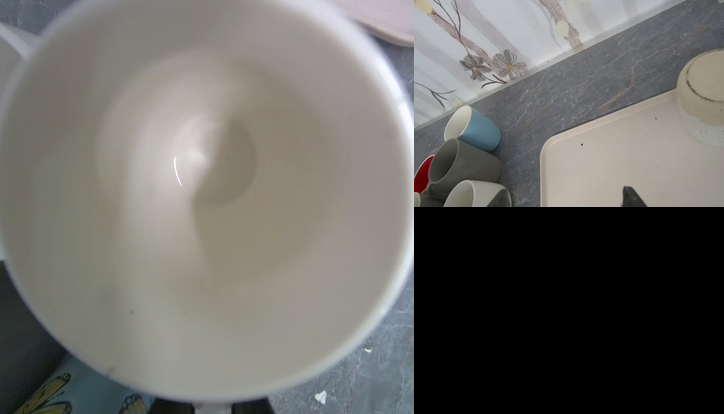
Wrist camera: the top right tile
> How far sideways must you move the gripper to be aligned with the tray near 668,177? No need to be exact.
Right by 15 cm.
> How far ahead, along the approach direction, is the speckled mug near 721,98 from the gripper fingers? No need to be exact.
11 cm.
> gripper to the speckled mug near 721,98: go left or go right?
Right.
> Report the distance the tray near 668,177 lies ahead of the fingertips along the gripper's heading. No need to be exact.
12 cm.
